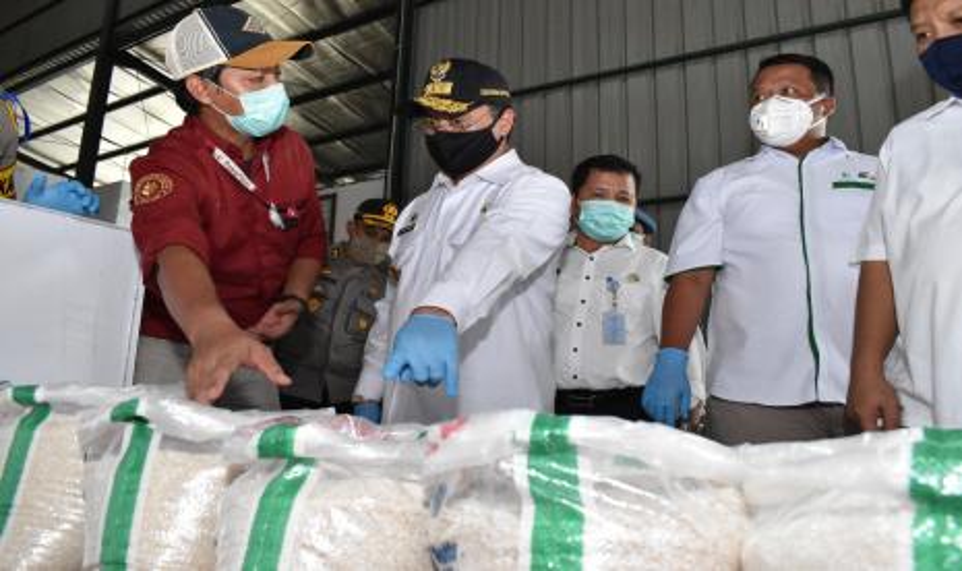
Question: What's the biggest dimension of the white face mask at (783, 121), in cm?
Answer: 17.7

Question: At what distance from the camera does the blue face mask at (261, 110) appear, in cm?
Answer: 224.5

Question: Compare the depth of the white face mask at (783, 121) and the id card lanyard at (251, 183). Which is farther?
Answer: white face mask

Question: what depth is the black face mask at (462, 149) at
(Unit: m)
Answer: 2.387

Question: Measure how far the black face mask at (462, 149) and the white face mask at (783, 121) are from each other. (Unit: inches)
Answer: 29.4

